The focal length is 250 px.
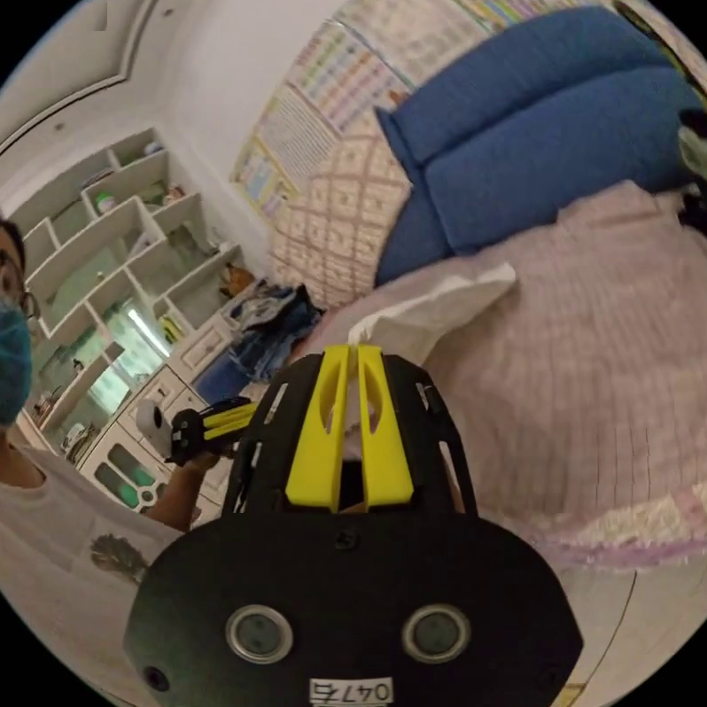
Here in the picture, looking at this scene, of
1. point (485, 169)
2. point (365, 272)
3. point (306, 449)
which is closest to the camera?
point (306, 449)

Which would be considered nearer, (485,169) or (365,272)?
(485,169)

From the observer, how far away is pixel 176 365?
171.0 centimetres

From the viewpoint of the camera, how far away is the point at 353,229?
3.569 feet

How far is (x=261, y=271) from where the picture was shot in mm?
2279

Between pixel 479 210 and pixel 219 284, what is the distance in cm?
286.9

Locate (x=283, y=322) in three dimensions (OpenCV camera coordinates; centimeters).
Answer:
(-40.3, -17.4, 139.6)

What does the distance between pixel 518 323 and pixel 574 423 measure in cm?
26.4

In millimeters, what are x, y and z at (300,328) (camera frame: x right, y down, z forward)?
(-310, -148, 1448)

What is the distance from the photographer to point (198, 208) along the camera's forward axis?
209.2 centimetres

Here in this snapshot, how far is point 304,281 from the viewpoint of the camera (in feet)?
4.954

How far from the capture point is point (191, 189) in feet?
6.282

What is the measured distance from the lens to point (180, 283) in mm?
1798

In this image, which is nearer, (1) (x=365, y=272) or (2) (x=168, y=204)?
(1) (x=365, y=272)

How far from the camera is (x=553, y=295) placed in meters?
0.429

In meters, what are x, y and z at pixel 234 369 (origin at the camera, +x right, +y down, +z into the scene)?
(-0.797, 0.103, 1.572)

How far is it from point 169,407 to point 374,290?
1772 mm

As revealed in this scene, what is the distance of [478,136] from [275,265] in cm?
146.6

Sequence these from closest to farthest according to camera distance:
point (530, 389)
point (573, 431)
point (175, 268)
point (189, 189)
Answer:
1. point (573, 431)
2. point (530, 389)
3. point (189, 189)
4. point (175, 268)

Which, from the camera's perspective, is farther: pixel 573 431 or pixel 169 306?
pixel 169 306

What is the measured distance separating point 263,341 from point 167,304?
124.6cm

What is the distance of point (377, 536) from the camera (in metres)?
0.046

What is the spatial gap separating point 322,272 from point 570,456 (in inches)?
53.05
